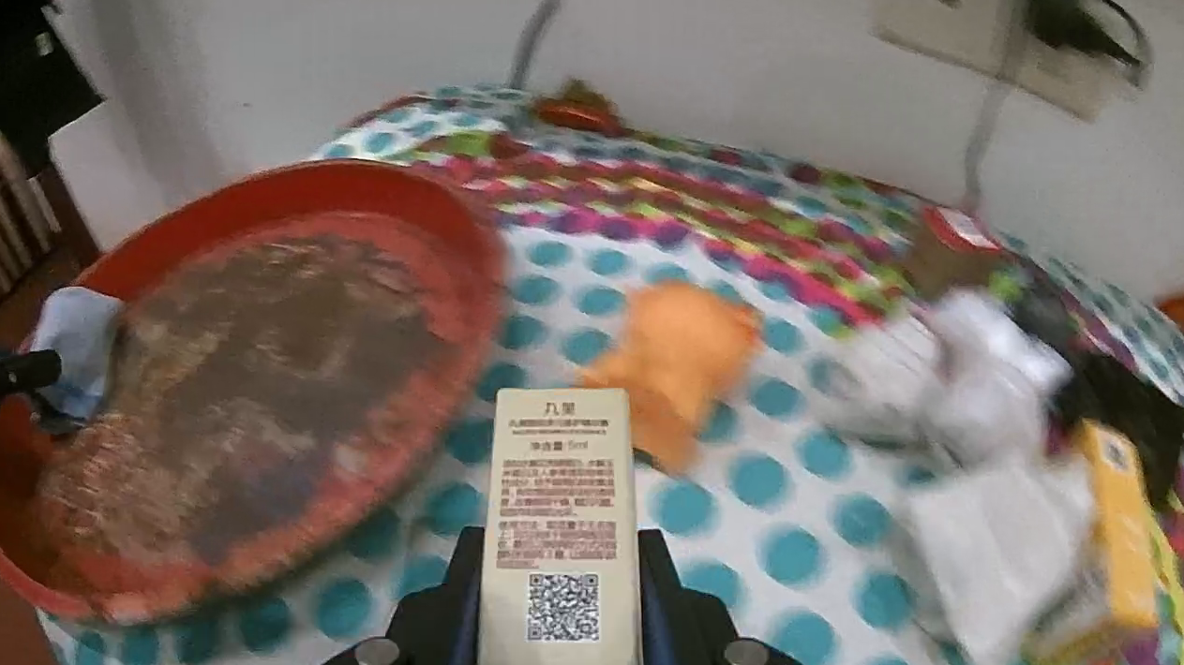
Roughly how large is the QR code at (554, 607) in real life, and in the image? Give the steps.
True size ~ 1.3 cm
Edge pixels: (528, 607), (599, 607)
Size in pixels = 599 - 528 = 71 px
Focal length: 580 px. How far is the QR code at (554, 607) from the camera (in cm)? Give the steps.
Distance = focal length * true size / size in pixels = 580 * 1.3 / 71 = 10.6 cm
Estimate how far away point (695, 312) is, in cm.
21.9
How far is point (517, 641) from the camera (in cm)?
9.6
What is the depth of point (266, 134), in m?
0.672
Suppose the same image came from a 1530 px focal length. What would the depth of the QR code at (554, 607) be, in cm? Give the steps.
Distance = focal length * true size / size in pixels = 1530 * 1.3 / 71 = 28.0 cm
